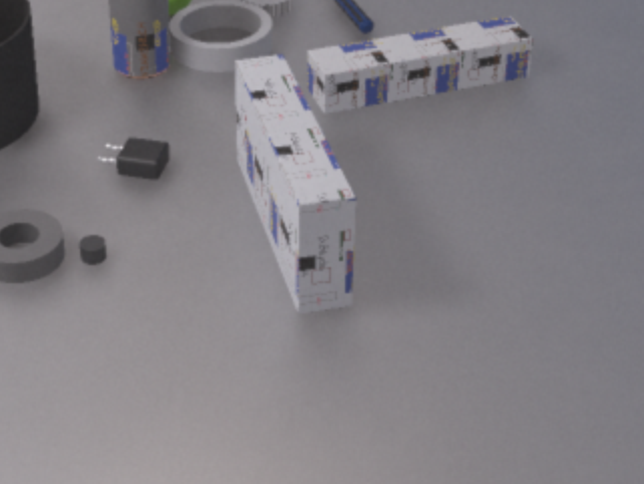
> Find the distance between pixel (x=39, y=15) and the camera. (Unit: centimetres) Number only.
130.7
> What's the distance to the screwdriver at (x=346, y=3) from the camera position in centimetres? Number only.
129.9
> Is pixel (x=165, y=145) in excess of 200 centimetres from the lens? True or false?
False.
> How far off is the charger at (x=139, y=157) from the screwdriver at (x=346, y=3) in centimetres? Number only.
32.4
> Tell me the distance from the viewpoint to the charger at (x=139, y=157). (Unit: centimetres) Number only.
107.3
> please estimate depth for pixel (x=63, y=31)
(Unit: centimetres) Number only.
128.0
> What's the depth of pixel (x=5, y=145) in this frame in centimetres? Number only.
111.5
